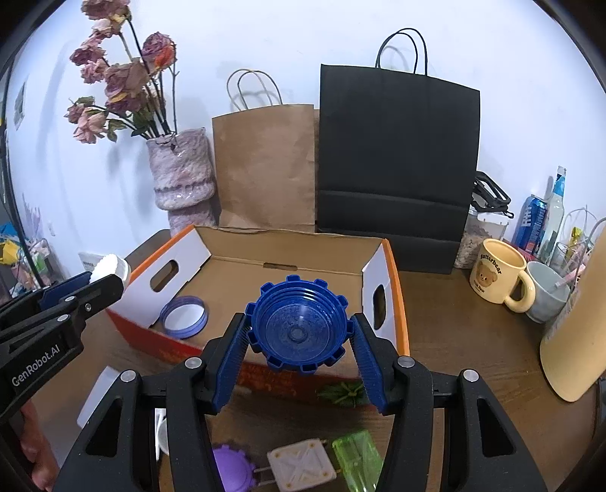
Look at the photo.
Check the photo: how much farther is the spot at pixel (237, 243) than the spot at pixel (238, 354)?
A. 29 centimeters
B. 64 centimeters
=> A
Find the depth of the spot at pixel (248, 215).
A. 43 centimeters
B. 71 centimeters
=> A
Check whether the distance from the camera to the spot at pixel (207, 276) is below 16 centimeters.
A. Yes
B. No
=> B
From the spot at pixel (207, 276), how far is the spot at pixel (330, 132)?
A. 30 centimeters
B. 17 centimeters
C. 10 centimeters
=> A
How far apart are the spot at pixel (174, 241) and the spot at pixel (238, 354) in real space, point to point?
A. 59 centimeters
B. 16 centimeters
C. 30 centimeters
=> C
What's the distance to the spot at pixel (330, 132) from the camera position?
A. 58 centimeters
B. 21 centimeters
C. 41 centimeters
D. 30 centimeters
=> D
